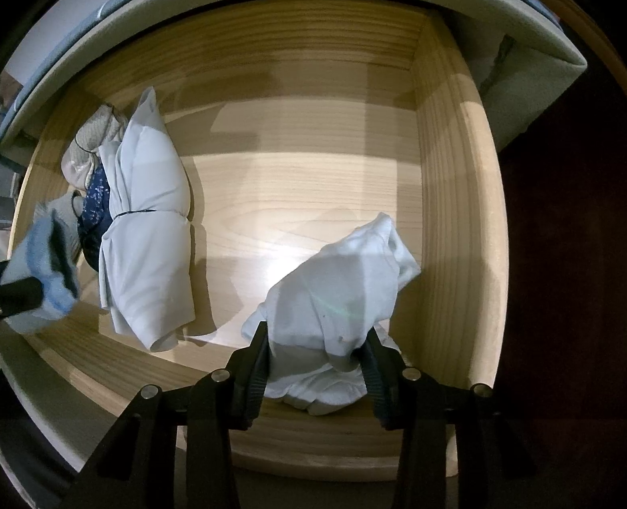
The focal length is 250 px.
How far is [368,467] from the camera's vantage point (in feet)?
0.223

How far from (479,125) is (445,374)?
0.378 ft

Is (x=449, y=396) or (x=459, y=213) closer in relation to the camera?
(x=449, y=396)

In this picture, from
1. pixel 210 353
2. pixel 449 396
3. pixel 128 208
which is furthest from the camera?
pixel 210 353

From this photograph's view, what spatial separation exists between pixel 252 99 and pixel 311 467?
0.238 meters

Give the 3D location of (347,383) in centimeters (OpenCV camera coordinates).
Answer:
(1.6, 6.0, 10.3)

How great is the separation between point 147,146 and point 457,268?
18.8cm

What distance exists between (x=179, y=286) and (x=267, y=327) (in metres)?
0.062

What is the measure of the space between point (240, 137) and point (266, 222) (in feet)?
0.238

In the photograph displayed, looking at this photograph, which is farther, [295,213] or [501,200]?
[295,213]

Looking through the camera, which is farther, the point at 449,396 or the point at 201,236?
the point at 201,236

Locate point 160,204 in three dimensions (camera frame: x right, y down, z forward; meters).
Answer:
(-0.091, -0.031, 0.125)

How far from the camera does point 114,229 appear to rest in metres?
0.109

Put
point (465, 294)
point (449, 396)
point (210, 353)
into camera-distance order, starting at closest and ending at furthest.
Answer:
point (449, 396), point (465, 294), point (210, 353)

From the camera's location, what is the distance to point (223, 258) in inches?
6.11

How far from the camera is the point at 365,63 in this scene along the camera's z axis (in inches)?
6.66

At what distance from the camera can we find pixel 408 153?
0.156m

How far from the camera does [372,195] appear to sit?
154mm

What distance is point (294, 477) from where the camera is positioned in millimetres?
67

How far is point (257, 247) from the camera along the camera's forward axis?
15.5 cm

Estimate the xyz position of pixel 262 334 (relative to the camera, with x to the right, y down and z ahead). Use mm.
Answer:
(-22, 34, 99)

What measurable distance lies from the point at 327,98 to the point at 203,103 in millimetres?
110

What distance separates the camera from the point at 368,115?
0.162m
